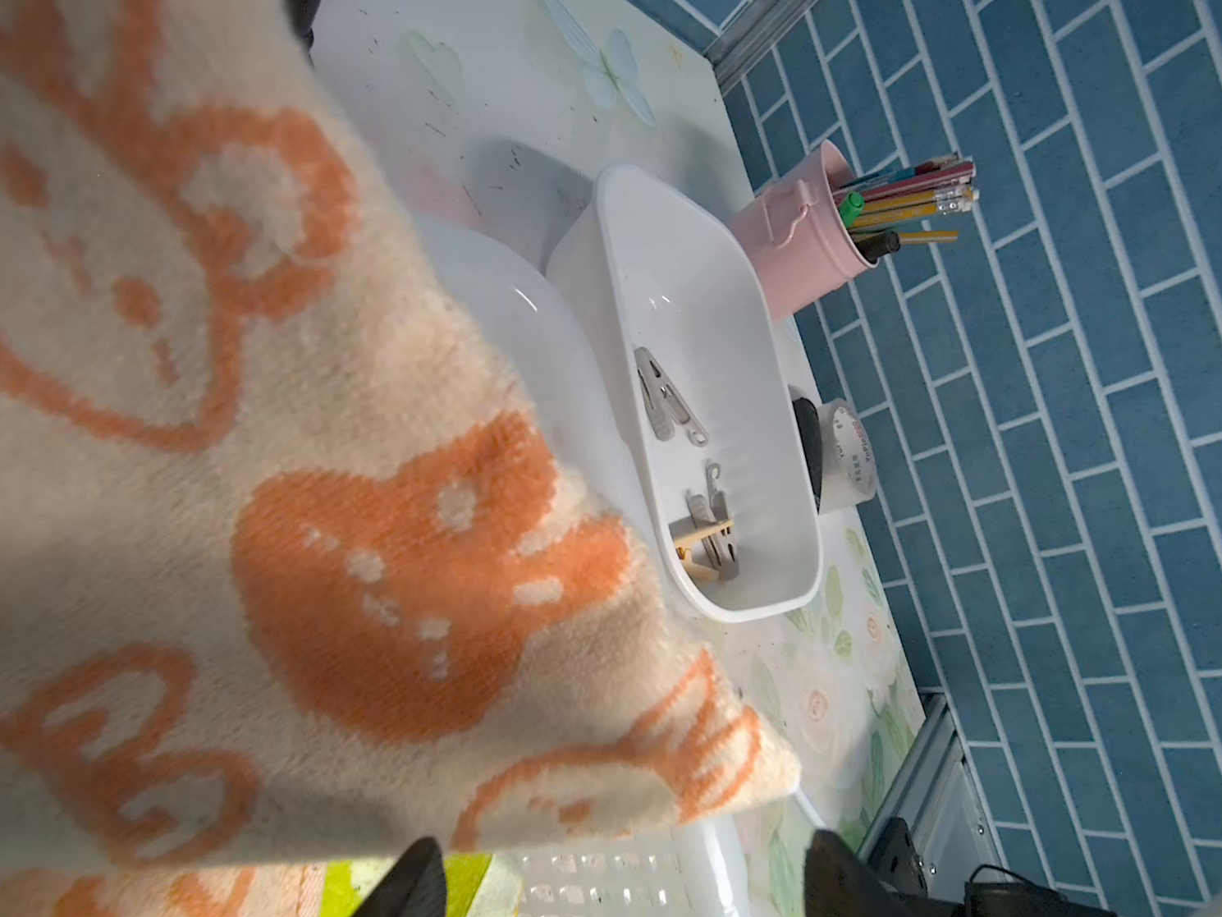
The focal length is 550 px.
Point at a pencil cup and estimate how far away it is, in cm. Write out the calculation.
Location: (794, 239)
Endpoints: (773, 183), (838, 288)
Span in pixels = sqrt((838 - 773)^2 + (288 - 183)^2) = 123 px
True span: about 8.7 cm
Distance = focal length * true span / span in pixels = 550 * 8.7 / 123 = 38.9 cm
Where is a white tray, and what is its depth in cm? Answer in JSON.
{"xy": [757, 358], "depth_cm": 37.6}
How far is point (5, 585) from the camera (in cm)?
8.8
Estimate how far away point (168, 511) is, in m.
0.09
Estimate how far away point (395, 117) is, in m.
0.28
